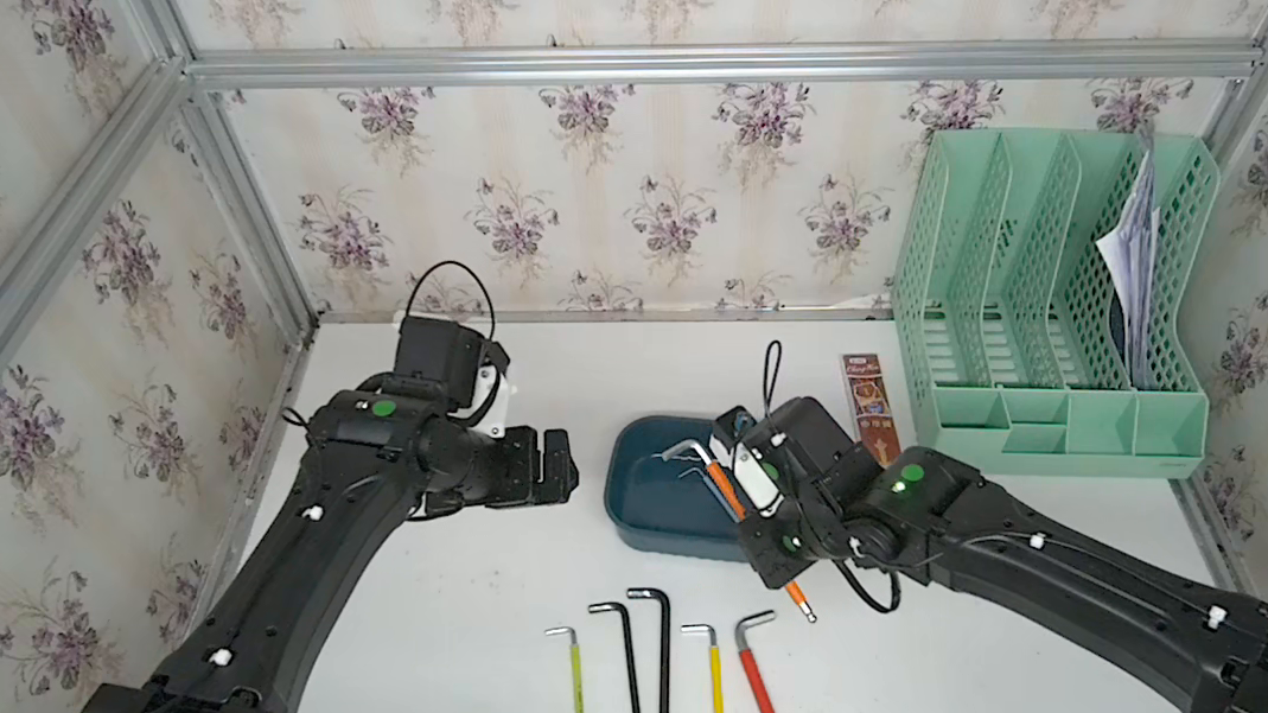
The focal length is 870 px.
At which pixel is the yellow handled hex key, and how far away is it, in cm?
(719, 678), 89.5 cm
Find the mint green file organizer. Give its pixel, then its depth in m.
(1058, 291), 1.248 m
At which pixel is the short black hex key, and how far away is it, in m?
(611, 605), 0.944 m
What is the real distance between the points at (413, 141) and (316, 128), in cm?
11.4
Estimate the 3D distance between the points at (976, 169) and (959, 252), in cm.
13.2
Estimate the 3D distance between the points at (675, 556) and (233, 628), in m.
0.58
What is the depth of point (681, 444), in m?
0.84
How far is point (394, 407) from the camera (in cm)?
57.9
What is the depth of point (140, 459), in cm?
91.9
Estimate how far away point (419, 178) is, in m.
1.11
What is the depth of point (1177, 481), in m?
1.08
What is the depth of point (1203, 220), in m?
1.04
